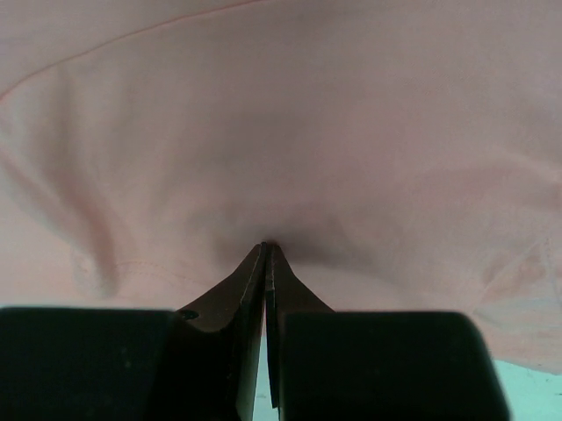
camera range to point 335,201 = 142 millimeters.
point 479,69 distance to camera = 110 millimeters.
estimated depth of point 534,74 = 109 millimeters.
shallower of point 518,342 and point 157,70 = Point 157,70.
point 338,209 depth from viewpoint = 144 millimeters.
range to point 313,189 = 140 millimeters.
